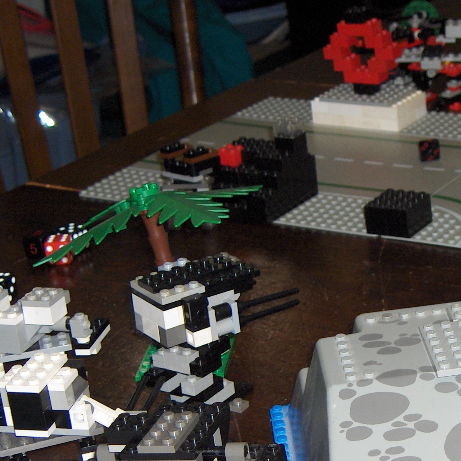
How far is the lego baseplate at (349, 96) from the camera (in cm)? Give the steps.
Edges: (314, 99), (416, 86)
Actual size ≈ 8.6 cm
Apparent size = √((416 - 314)² + (99 - 86)²) = 103 px
Focal length ≈ 1380 px
Depth = focal length · actual size / apparent size = 1380 · 8.6 / 103 = 115.2 cm
